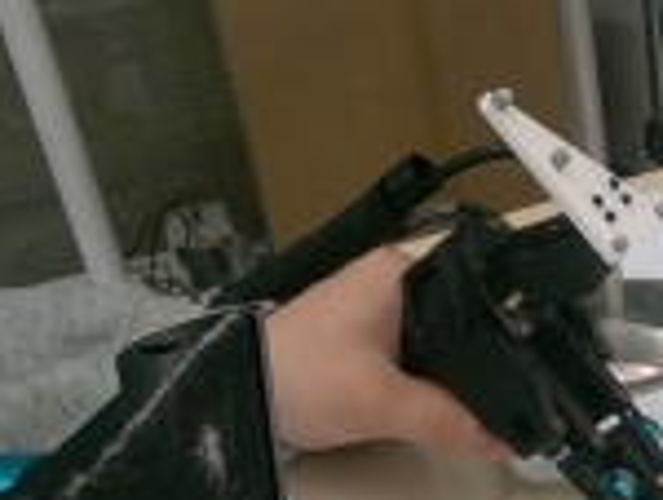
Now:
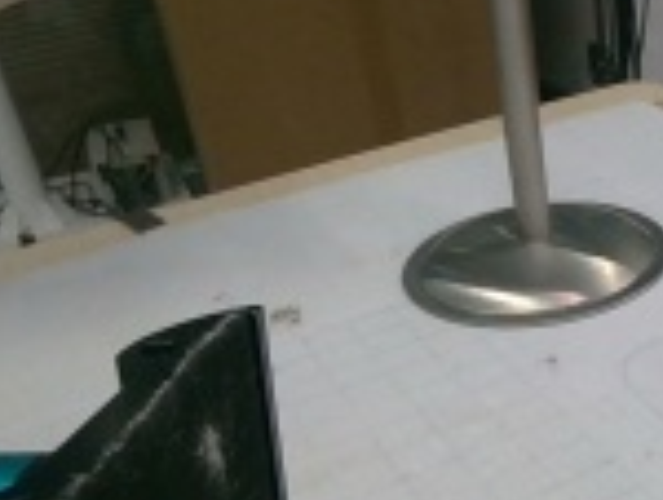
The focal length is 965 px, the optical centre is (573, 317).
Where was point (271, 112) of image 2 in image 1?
[340, 194]
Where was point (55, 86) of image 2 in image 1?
[135, 172]
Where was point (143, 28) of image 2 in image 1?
[219, 116]
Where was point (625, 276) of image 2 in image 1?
out of view
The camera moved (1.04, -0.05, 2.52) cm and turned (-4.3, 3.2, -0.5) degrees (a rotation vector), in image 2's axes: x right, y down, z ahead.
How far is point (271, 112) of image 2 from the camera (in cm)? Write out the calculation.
Same point in image 1: (340, 194)
Lens distortion: small
Without the rotation = (340, 194) rotated by (4.3, -3.2, 0.5) degrees = (280, 115)
Parallax in x = 280 − 271 = 9 px, too small to triangulate
Depth ≈ 191.6 cm
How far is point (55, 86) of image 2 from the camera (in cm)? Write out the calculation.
Same point in image 1: (135, 172)
Lens distortion: small
Without the rotation = (135, 172) rotated by (4.3, -3.2, 0.5) degrees = (63, 88)
Parallax in x = 63 − 55 = 8 px, too small to triangulate
Depth ≈ 240.6 cm
